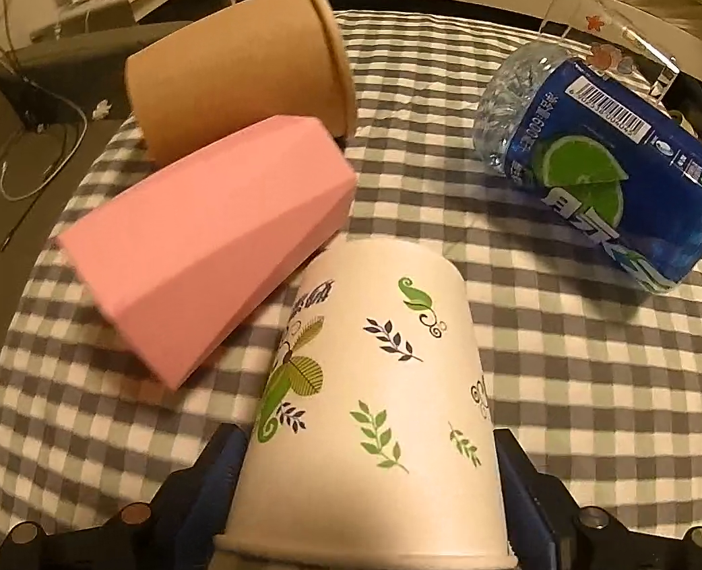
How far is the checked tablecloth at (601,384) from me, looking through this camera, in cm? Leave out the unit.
13.6
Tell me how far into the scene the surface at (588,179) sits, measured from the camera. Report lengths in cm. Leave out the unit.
13.7
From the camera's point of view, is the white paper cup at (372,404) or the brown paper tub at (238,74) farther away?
brown paper tub
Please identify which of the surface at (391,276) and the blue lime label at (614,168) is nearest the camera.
surface at (391,276)
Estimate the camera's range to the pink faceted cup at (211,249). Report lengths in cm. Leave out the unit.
11.5
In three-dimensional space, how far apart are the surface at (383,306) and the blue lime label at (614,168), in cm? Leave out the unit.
10.8
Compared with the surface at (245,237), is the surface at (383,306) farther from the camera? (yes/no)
No.
